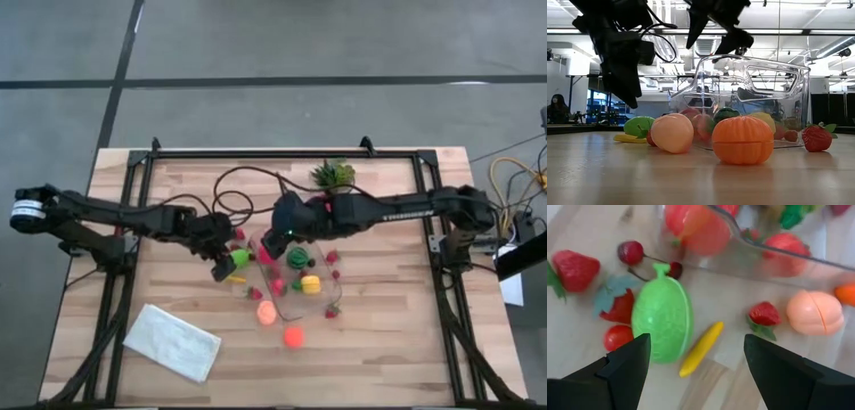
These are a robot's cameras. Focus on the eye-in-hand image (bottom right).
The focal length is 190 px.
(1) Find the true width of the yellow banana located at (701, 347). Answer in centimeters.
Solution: About 1.4 centimeters across.
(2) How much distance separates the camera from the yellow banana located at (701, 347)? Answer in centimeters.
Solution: The yellow banana located at (701, 347) sits about 18.0 centimeters away.
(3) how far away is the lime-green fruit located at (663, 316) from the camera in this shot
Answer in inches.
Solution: The depth is 5.4 inches.
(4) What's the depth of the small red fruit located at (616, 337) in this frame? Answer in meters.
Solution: The small red fruit located at (616, 337) sits about 0.145 meters away.
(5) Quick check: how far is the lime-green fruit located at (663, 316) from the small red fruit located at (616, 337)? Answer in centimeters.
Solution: Best guess: 4.2 centimeters.
